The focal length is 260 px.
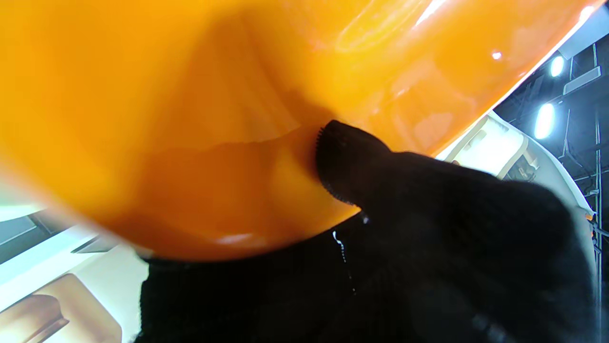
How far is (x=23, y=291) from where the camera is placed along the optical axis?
1.108 ft

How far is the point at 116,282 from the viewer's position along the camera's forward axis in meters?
0.400

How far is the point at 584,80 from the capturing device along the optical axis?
304.8cm

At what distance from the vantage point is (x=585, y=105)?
9.719 ft

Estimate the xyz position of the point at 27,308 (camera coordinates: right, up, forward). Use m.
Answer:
(-0.367, -0.182, 0.332)

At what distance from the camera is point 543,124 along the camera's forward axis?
3125 mm

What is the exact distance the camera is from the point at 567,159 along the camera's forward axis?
2.858 m

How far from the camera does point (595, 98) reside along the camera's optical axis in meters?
2.925

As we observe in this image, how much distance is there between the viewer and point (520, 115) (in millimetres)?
3277

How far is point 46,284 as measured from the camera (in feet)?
1.169
